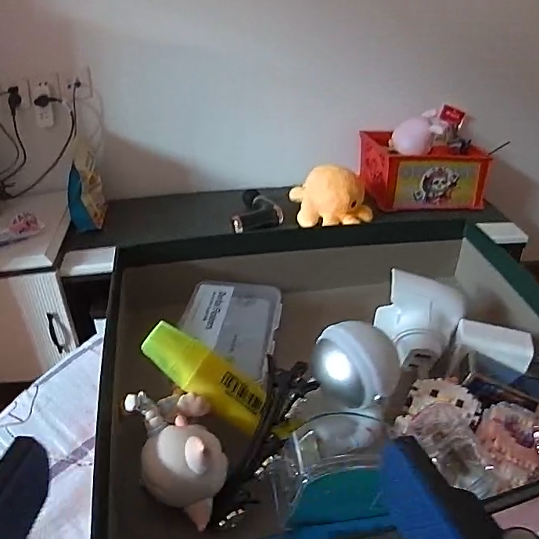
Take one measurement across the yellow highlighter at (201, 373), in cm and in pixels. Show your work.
Real size ≈ 7.0 cm
Endpoints: (146, 336), (261, 414)
Size in the image = sqrt((261 - 146)^2 + (414 - 336)^2) = 139 px
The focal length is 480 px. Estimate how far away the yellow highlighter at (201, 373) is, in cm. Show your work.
Depth = focal length * real size / size in the image = 480 * 7.0 / 139 = 24.2 cm
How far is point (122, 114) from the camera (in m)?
1.206
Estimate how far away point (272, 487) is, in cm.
22.7
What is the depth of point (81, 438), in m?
0.268
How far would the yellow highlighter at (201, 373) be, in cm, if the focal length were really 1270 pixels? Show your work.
Depth = focal length * real size / size in the image = 1270 * 7.0 / 139 = 64.0 cm
